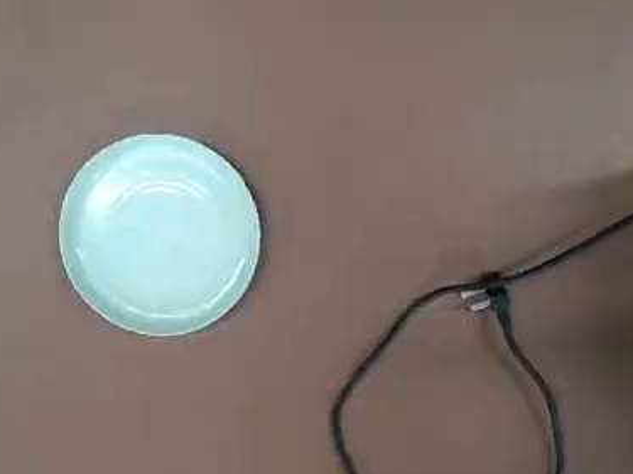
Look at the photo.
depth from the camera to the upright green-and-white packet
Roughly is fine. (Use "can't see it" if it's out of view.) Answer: can't see it
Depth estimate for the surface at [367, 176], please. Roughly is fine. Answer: Roughly 62 cm from the viewpoint.
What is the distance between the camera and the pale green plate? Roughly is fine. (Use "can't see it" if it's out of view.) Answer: Roughly 61 cm.
